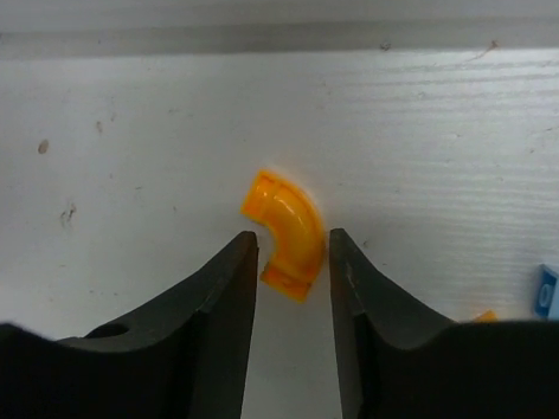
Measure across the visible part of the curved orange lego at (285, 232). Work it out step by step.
Actual size: about 4.4 cm
Opposite edges: (268, 171), (304, 298)
Size in pixels = sqrt((304 - 268)^2 + (298 - 171)^2) = 132 px
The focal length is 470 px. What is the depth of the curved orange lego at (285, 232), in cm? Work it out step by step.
Distance = focal length * actual size / size in pixels = 470 * 4.4 / 132 = 15.7 cm
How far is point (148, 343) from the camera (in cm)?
6.4
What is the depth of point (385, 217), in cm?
15.0
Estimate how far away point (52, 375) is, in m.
0.037
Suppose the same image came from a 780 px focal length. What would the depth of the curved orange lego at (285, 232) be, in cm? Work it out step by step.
Distance = focal length * actual size / size in pixels = 780 * 4.4 / 132 = 26.0 cm
